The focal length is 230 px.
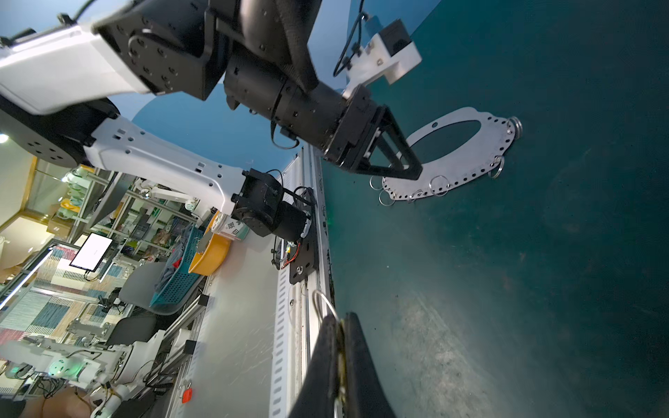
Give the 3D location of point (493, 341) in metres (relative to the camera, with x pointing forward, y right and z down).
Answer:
(0.184, 0.123, 0.111)

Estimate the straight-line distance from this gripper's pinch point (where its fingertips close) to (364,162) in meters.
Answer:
0.14

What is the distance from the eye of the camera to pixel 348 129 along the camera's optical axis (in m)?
0.20

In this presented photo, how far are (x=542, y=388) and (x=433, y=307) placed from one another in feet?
0.28

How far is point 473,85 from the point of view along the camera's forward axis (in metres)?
0.32

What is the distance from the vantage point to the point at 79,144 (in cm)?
27.9

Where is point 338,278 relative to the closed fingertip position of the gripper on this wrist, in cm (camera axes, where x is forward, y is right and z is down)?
(25.2, 0.3, 7.0)

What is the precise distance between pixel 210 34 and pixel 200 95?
0.156 ft

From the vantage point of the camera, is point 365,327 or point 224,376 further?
point 224,376

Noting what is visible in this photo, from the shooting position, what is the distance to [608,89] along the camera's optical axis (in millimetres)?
204

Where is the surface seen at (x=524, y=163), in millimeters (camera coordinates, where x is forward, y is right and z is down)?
(228, 182, -25)

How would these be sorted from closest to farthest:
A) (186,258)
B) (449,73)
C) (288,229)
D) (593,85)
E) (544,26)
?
(593,85)
(544,26)
(449,73)
(288,229)
(186,258)

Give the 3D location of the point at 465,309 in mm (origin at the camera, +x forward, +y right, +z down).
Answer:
(208, 114, 99)

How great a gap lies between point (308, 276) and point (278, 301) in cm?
8.5

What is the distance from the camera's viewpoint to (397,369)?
228 mm

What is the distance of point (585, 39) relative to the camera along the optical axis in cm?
23.9

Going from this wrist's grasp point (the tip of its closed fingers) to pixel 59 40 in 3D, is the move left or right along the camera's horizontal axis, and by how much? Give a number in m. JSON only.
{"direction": "left", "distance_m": 0.228}

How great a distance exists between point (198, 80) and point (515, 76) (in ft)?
1.11

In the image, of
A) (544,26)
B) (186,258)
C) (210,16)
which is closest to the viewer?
(210,16)

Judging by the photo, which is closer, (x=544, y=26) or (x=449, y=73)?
(x=544, y=26)

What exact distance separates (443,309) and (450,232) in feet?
0.24

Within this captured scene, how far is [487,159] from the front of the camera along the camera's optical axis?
0.840 feet

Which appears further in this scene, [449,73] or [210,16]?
[449,73]

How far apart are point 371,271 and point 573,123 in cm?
24.9

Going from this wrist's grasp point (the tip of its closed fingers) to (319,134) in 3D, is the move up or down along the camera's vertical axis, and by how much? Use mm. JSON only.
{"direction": "up", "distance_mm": 99}

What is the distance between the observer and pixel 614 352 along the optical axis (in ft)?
0.46

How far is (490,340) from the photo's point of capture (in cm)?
18.6
